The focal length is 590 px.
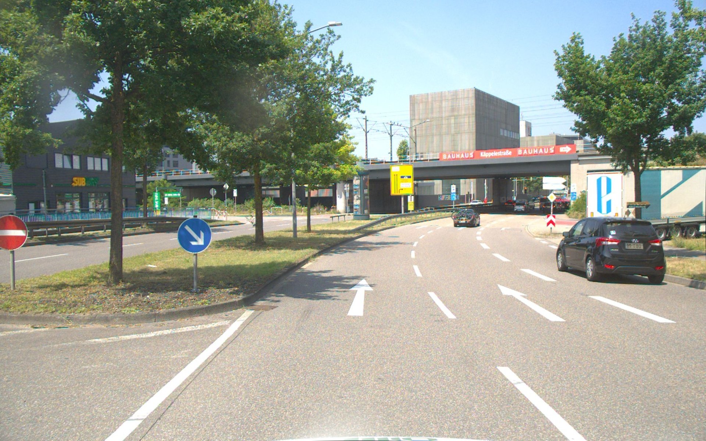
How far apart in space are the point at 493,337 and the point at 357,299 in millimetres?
3483

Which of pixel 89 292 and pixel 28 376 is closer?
pixel 28 376

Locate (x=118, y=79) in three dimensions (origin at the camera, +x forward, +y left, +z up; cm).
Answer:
(1096, 444, 242)

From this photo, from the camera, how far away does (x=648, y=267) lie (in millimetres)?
13878

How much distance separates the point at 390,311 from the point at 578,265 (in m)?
8.48

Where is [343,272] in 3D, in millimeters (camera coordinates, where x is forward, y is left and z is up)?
(15602, 400, -1399)

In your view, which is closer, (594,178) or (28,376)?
(28,376)

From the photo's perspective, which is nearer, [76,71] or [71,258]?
[76,71]

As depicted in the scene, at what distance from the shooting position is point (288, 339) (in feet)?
24.6

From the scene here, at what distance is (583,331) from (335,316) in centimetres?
360

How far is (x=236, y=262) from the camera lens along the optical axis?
1688 centimetres

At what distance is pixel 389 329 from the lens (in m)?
8.14

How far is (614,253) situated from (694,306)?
3543mm

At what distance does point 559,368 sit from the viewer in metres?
6.25

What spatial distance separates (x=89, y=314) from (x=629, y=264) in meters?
11.5

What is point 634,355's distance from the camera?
22.5 feet

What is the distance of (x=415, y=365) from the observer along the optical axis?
20.6ft

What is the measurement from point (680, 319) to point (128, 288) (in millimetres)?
9307

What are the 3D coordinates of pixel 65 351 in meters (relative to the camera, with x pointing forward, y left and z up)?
(6.73, 3.32, -1.45)

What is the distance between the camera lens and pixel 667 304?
35.8 feet

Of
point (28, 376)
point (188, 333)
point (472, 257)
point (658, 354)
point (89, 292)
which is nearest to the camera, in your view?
point (28, 376)

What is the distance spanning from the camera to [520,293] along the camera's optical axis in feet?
40.4

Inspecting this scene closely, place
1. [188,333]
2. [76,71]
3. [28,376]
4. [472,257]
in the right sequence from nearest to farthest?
[28,376], [188,333], [76,71], [472,257]
